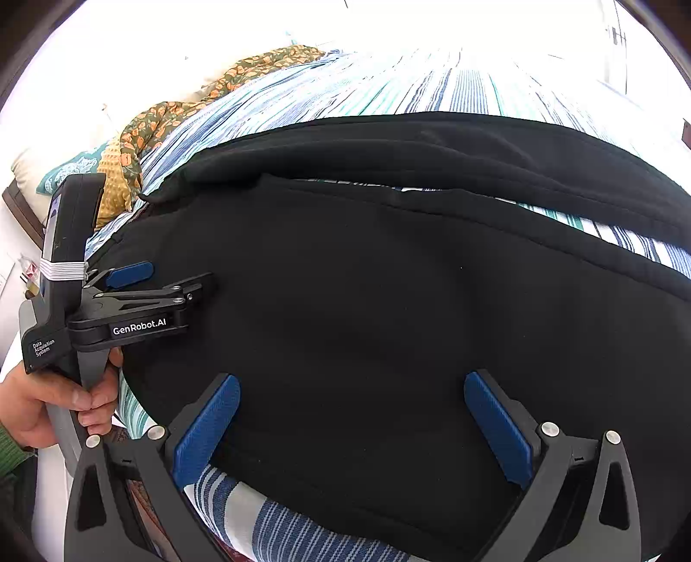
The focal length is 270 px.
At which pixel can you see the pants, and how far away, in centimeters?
(367,324), 10.9 centimeters

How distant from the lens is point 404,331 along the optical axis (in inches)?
4.06

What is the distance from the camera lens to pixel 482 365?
8.8cm

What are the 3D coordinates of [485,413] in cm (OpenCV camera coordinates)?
(4.7, 3.9, 7.5)

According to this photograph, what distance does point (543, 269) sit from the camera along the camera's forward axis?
0.100 meters

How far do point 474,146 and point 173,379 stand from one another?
0.276 m

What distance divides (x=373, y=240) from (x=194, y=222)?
0.185m

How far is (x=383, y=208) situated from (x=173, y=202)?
285 mm

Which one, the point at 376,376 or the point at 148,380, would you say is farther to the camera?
the point at 148,380

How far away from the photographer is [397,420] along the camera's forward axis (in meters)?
0.086

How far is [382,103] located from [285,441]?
40.9 cm

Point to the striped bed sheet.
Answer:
[268,523]

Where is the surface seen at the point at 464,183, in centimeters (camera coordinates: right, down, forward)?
(7.7, -7.4, 15.1)

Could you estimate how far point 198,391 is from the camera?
0.115 meters

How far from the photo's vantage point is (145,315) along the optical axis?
11.5 centimetres

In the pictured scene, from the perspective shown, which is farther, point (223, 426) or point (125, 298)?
point (125, 298)

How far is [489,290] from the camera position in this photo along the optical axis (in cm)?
10.3

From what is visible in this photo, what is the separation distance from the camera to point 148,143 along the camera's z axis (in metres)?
0.504
